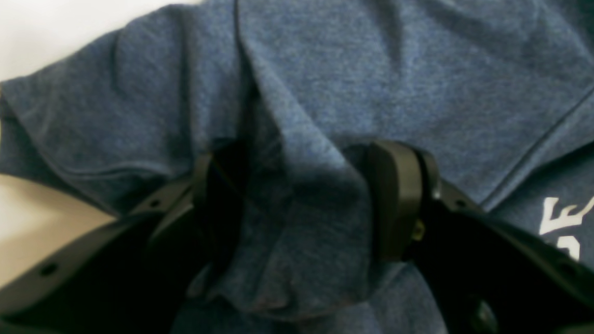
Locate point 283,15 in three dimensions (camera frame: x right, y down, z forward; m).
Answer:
(-0.004, -0.051, 0.098)

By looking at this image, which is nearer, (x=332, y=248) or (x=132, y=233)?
(x=132, y=233)

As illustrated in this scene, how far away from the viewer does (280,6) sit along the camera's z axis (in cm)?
9.8

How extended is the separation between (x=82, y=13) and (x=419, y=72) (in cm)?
12.9

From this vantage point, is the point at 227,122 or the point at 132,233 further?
the point at 227,122

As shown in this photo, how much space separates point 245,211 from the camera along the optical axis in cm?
10.0

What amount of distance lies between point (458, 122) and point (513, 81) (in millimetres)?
28

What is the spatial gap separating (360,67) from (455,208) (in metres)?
0.06

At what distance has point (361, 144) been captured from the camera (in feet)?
0.32

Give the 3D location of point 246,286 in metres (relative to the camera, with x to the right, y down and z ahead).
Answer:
(-0.016, 0.040, 0.093)

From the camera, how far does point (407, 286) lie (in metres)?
0.10

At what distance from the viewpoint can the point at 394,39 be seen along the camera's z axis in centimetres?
9.9

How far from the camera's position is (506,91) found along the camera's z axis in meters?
0.10

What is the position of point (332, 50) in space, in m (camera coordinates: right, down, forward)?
(0.012, -0.040, 0.098)

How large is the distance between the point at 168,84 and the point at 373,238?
0.08 metres

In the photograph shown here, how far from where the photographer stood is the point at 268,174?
9.9 cm

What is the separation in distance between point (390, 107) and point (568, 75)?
2.93 inches

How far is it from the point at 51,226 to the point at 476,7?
18.1 centimetres

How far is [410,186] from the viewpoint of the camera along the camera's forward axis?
75 millimetres

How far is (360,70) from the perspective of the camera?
3.82 inches

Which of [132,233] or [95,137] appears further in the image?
[95,137]
